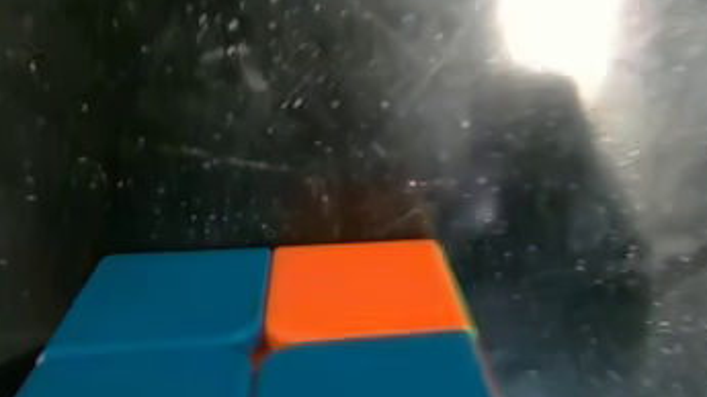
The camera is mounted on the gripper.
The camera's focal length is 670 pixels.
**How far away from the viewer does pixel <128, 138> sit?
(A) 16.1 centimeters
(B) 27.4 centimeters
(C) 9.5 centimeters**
(C) 9.5 centimeters

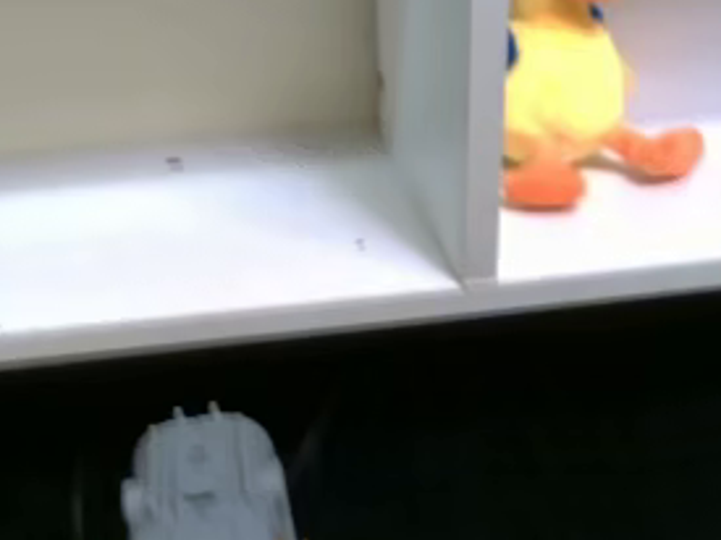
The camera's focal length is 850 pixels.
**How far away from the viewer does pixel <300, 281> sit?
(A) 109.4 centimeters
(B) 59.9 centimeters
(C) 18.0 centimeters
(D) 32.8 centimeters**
(D) 32.8 centimeters

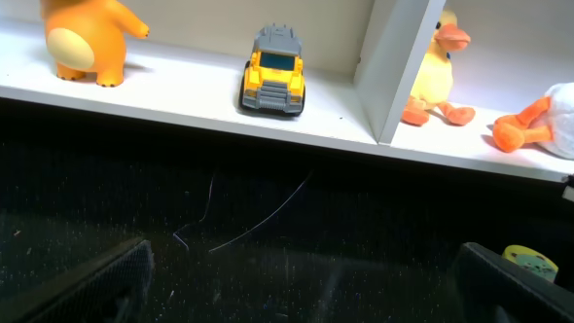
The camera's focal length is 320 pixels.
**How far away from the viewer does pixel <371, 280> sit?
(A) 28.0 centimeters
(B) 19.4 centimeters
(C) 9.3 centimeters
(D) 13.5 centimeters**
(A) 28.0 centimeters

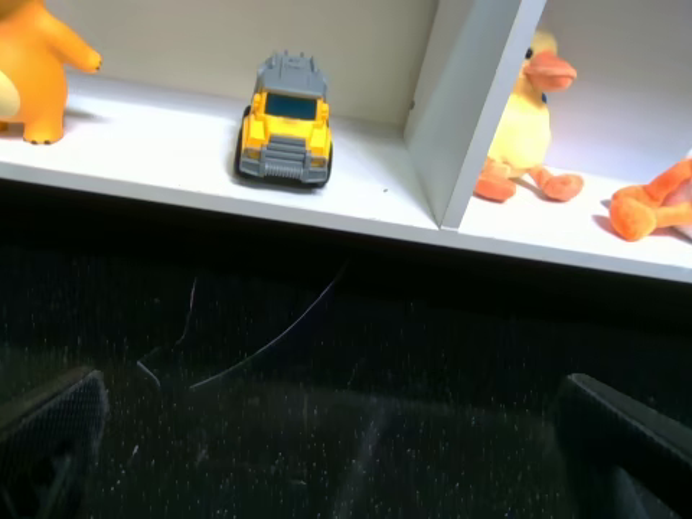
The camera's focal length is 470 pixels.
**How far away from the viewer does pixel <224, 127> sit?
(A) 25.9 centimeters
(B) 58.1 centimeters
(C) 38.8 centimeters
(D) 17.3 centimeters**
(C) 38.8 centimeters

